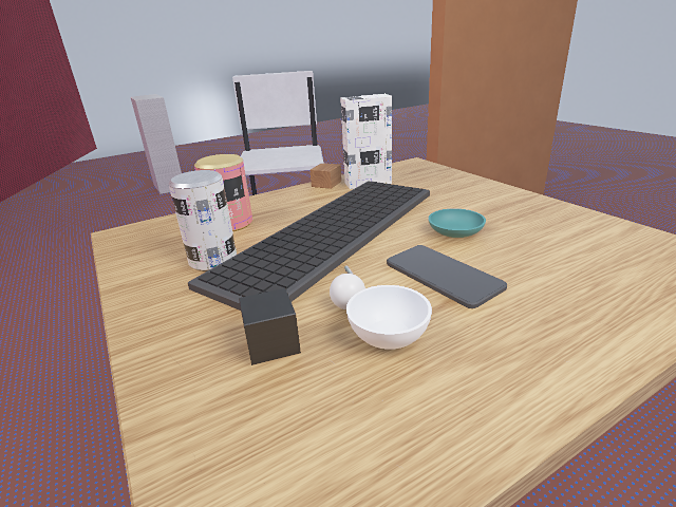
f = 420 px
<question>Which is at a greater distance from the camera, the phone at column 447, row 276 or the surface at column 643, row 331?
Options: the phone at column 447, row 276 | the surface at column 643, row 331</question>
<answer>the phone at column 447, row 276</answer>
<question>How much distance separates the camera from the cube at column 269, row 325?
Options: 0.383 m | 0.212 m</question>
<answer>0.383 m</answer>
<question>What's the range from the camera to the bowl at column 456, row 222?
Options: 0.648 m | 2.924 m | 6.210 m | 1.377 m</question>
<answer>0.648 m</answer>
